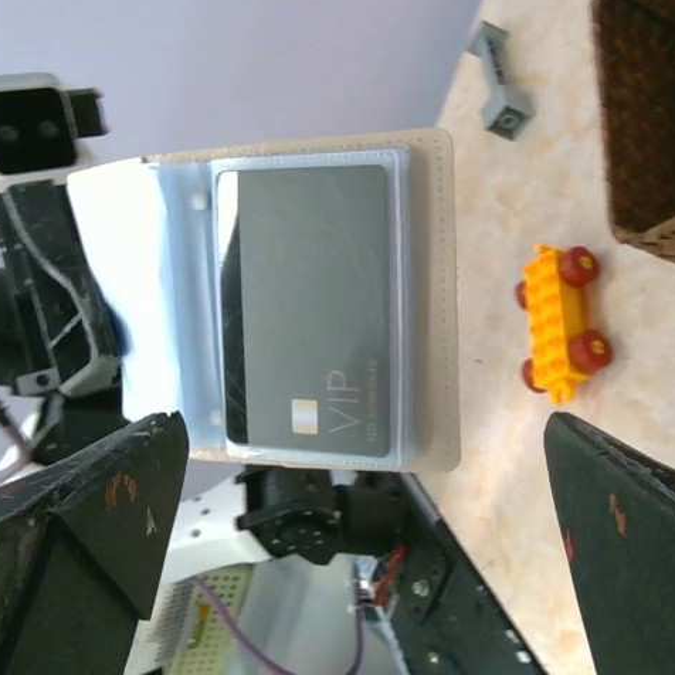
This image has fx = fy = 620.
> A pointer held at the yellow toy brick at (570, 348) should indicate the greyish credit card at (312, 229). Which way in the image does it aim horizontally, left or right?
Left
> Pulled directly away from the camera, would the yellow toy brick at (570, 348) lead the way ahead of the greyish credit card at (312, 229)?
Yes
> Counting the yellow toy brick at (570, 348) and the greyish credit card at (312, 229), how many lie further left in the image than the greyish credit card at (312, 229): none or one?
None
> Moving the greyish credit card at (312, 229) and the yellow toy brick at (570, 348) only sideways so that one eclipses the other as seen from the camera, which does the eclipsing, the greyish credit card at (312, 229) or the yellow toy brick at (570, 348)?
The greyish credit card
